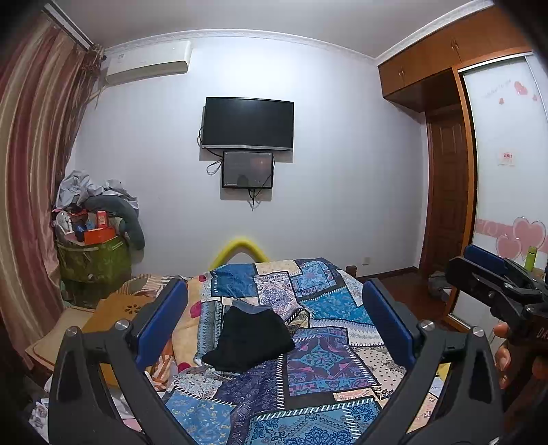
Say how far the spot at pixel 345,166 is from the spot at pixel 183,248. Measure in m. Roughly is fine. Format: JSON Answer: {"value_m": 1.6}
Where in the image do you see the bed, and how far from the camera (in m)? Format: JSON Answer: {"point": [325, 359], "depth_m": 0.4}
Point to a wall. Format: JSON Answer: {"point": [325, 205]}
